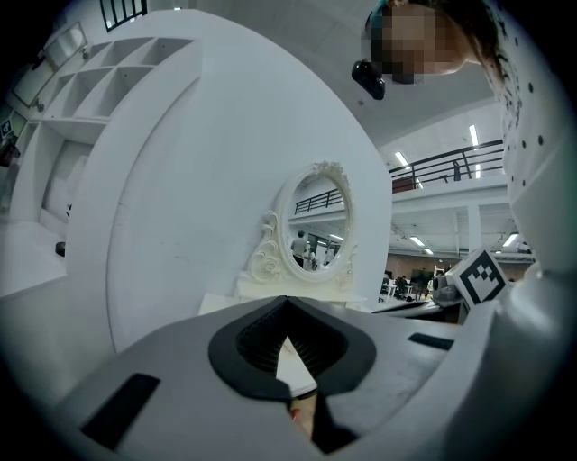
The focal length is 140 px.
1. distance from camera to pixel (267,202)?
64.3cm
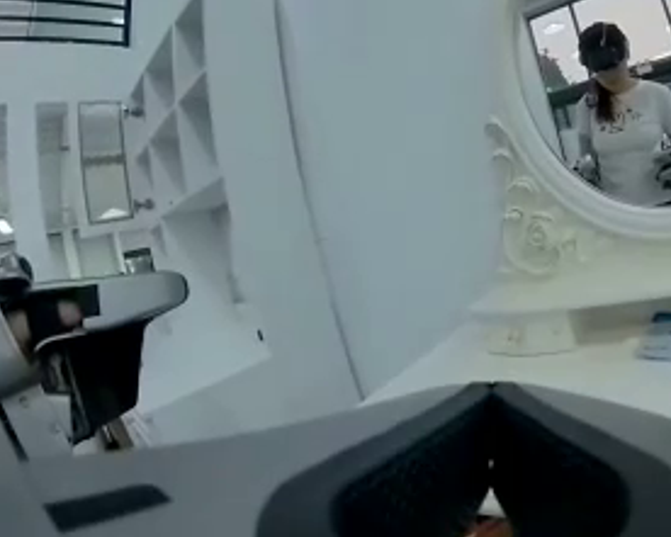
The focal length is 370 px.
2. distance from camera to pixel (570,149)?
52.5cm
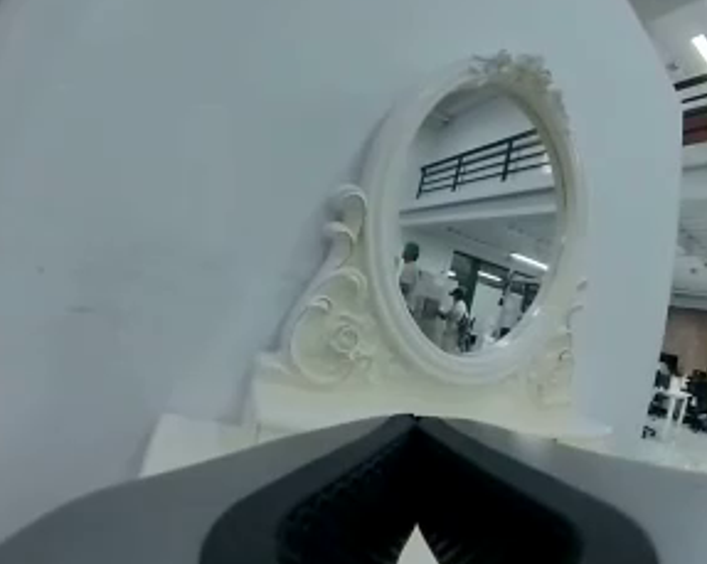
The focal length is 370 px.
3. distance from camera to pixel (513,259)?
75.9cm
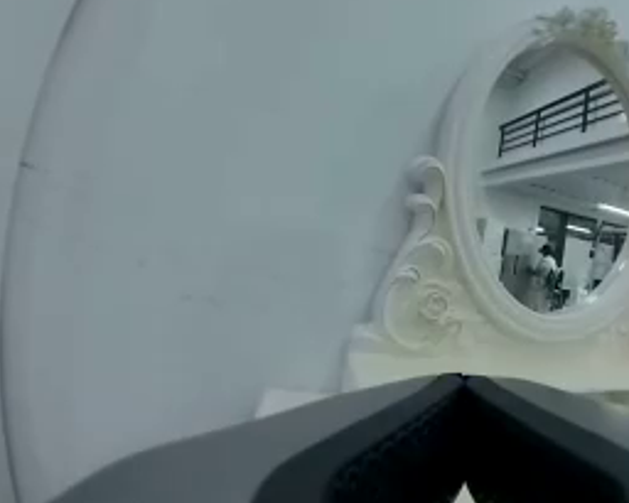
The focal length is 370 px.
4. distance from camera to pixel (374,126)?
61.3cm
